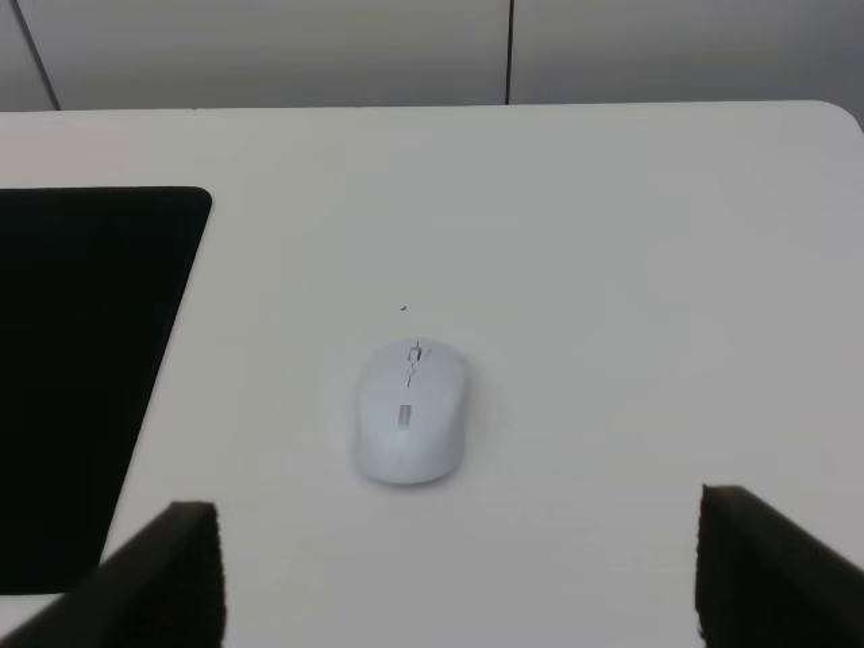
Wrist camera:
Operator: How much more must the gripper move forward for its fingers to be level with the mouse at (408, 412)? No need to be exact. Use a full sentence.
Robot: The remaining forward travel before the fingers are even with the mouse at (408, 412) is 28 cm.
